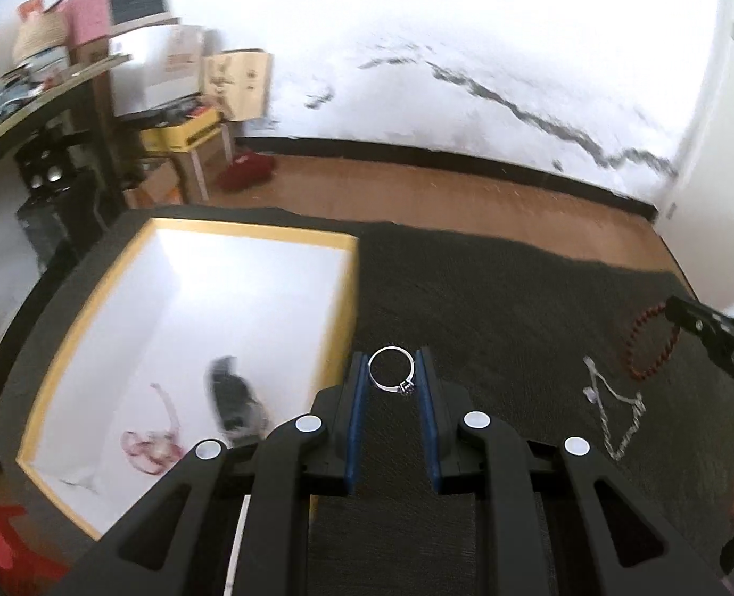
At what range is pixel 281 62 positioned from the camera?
1202 mm

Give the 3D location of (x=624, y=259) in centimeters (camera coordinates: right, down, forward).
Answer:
(117.7, -15.7, 115.3)

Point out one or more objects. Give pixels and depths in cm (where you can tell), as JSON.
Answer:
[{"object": "ring", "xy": [392, 371]}, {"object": "dark band", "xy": [233, 399]}, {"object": "mat", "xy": [493, 295], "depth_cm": 39.6}, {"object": "red cord", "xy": [151, 444]}]

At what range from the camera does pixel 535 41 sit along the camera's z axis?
94.4 cm

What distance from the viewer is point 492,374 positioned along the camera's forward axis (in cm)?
32.2

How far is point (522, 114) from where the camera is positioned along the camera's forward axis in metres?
1.220

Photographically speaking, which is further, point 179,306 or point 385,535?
point 179,306

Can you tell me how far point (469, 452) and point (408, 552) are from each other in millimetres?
220

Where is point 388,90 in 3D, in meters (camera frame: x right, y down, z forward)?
(0.085, -0.938, 1.267)

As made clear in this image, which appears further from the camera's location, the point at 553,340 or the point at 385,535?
the point at 553,340

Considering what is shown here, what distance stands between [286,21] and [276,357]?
59.20 inches

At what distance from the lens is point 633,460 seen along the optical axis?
23.8 cm

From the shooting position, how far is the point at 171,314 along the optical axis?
1.155ft

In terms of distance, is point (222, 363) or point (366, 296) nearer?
point (222, 363)

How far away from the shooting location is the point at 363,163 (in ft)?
5.031

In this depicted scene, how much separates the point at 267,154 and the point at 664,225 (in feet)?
7.537

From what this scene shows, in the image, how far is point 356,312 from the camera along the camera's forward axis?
0.374 m

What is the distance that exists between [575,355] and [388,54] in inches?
55.02
